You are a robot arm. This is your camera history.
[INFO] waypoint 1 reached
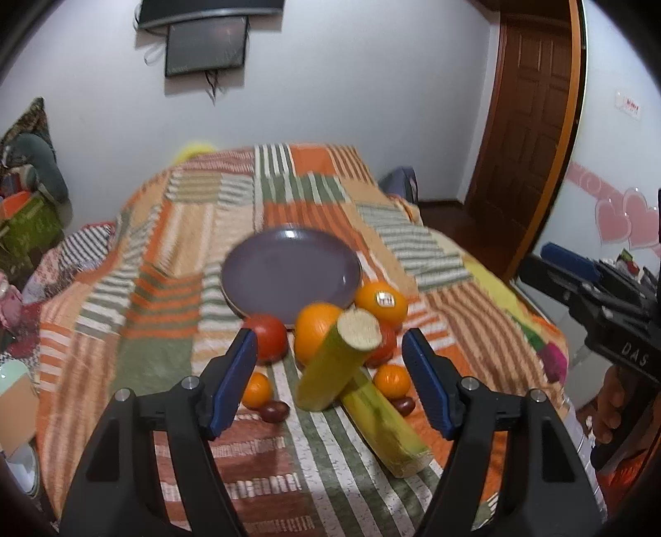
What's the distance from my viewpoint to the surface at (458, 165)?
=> 191.9 centimeters
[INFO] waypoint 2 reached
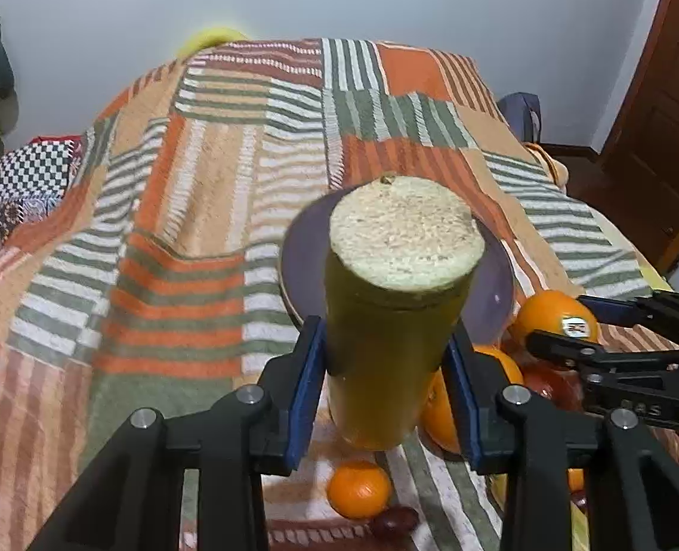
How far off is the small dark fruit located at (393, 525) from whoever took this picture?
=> 16.1 centimeters
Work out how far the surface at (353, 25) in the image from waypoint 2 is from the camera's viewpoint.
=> 109.0 centimeters
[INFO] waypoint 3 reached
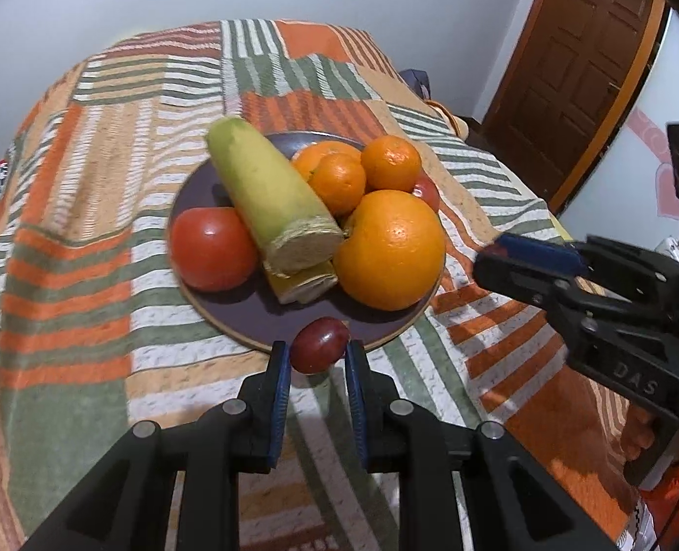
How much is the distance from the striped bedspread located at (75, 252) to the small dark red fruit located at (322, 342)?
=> 20.1 centimeters
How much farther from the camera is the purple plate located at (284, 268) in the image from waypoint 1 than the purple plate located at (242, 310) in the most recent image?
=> 20.1 centimeters
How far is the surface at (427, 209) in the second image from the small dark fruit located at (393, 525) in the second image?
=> 17.0 centimeters
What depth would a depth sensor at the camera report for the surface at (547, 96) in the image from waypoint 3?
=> 130.3 centimeters
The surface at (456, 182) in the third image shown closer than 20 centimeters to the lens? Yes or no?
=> no
